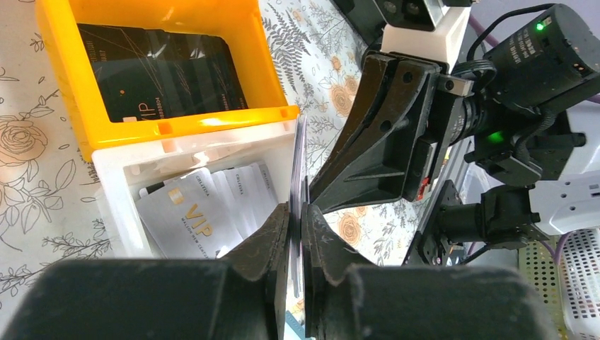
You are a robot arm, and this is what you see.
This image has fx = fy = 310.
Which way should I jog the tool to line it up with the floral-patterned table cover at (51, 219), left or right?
Left, I think.
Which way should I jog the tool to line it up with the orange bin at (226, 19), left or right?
Left, I think.
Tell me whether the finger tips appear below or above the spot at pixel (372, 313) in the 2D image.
The finger tips appear above the spot at pixel (372, 313) in the 2D image.
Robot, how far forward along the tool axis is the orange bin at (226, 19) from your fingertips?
7.7 inches forward.
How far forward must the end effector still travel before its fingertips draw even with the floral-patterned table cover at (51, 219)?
Roughly 0.6 inches.
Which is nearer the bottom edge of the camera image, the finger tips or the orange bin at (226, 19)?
The finger tips are closer to the bottom edge than the orange bin at (226, 19).
